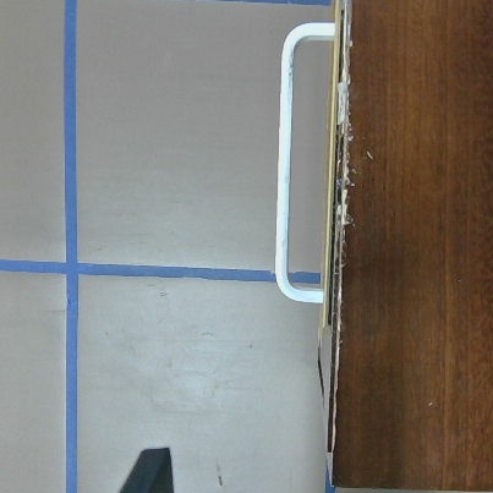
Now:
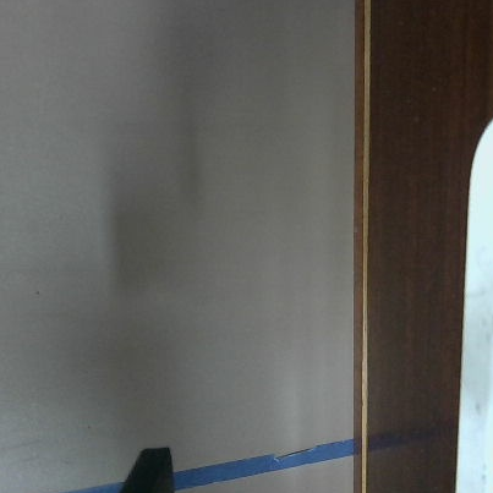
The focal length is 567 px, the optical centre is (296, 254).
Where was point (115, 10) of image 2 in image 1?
[205, 21]
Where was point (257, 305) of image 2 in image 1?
[266, 179]
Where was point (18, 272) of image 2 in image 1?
[148, 145]
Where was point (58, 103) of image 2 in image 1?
[175, 64]
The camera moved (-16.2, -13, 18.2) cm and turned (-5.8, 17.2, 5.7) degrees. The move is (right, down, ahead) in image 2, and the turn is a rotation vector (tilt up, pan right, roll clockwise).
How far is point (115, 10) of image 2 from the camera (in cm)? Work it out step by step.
Same point in image 1: (205, 21)
Lens distortion: small
With the camera's turn undone = (205, 21) rotated by (5.8, -17.2, -5.7) degrees = (-26, -59)
Disparity in x = -26 - 115 = -141 px
Pixels from centre = -26 - 296 = -322 px
Depth = (focal length × move right - pixels from centre × move ahead) / disparity = (567 × (-16.2) - (-322) × 18.2) / (-141) = (-9185.4 - (-5860.4)) / (-141) = -3325 / (-141) = 23.6 cm
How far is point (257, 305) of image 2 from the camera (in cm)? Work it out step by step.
Same point in image 1: (266, 179)
Lens distortion: small
With the camera's turn undone = (266, 179) rotated by (5.8, -17.2, -5.7) degrees = (74, 125)
Disparity in x = 74 - 257 = -183 px
Pixels from centre = 74 - 296 = -222 px
Depth = (focal length × move right - pixels from centre × move ahead) / disparity = (567 × (-16.2) - (-222) × 18.2) / (-183) = (-9185.4 - (-4040.4)) / (-183) = -5145 / (-183) = 28.1 cm
